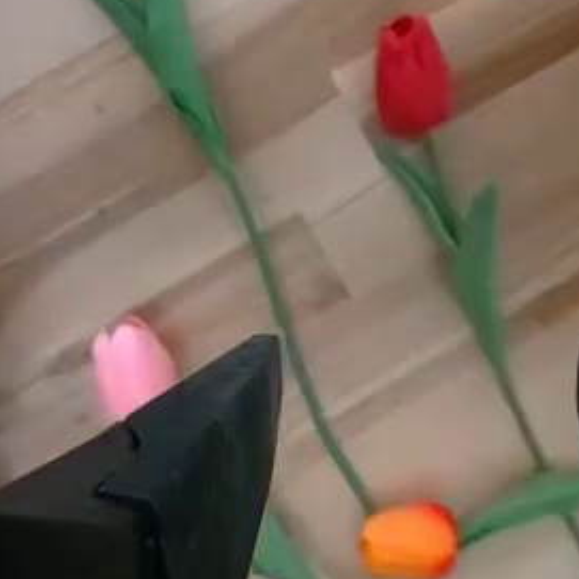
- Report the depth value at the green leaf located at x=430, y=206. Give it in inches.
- Roughly 12.1 inches from the viewpoint.
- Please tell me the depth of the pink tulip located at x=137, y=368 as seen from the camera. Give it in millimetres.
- It's 270 millimetres away.
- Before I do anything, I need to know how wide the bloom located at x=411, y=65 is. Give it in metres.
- Best guess: 0.029 metres.
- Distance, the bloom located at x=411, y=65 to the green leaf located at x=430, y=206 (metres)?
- It's about 0.065 metres.
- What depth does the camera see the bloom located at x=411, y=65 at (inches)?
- It's roughly 10.7 inches from the lens.
